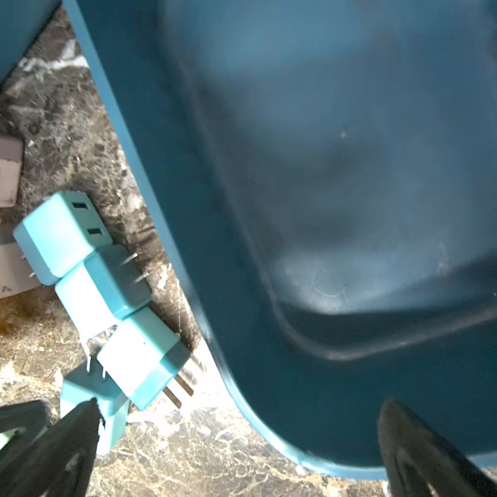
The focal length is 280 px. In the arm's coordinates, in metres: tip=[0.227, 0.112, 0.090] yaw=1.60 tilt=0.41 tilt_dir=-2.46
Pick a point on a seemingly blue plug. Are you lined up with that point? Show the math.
Seemingly blue plug: at (143, 356)
Spot straight below the gripper: (248, 381)
Error right in the picture: about -0.073 m
Error up in the picture: about -0.018 m (as if seen from straight overhead; perspective puts the point's pixel above the landing spot)
Picture right, in the arm's axes = (cos(yaw), sin(yaw)) = (cos(1.60), sin(1.60)) = (-0.029, 1.000)
Picture up, in the arm's axes = (-sin(yaw), cos(yaw)) = (-1.000, -0.029)
Move = error right * picture right + error up * picture up = -0.073 * (-0.029, 1.000) + (-0.018) * (-1.000, -0.029) = (0.020, -0.072) m
New position = tip + move = (0.227, 0.112) + (0.020, -0.072) = (0.247, 0.040) m
Distance to move = sqrt(0.020^2 + (-0.072)^2) = 0.075 m
Lined up (within 0.02 m)? 0.075 >= 0.02, so no
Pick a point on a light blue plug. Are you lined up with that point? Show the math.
Light blue plug: at (58, 235)
Spot straight below the gripper: (248, 381)
Error right in the picture: about -0.126 m
Error up in the picture: about 0.050 m
Picture right, in the arm's axes = (cos(yaw), sin(yaw)) = (cos(1.60), sin(1.60)) = (-0.029, 1.000)
Picture up, in the arm's axes = (-sin(yaw), cos(yaw)) = (-1.000, -0.029)
Move = error right * picture right + error up * picture up = -0.126 * (-0.029, 1.000) + 0.050 * (-1.000, -0.029) = (-0.046, -0.127) m
New position = tip + move = (0.227, 0.112) + (-0.046, -0.127) = (0.181, -0.015) m
Distance to move = sqrt((-0.046)^2 + (-0.127)^2) = 0.135 m
Lined up (within 0.02 m)? 0.135 >= 0.02, so no
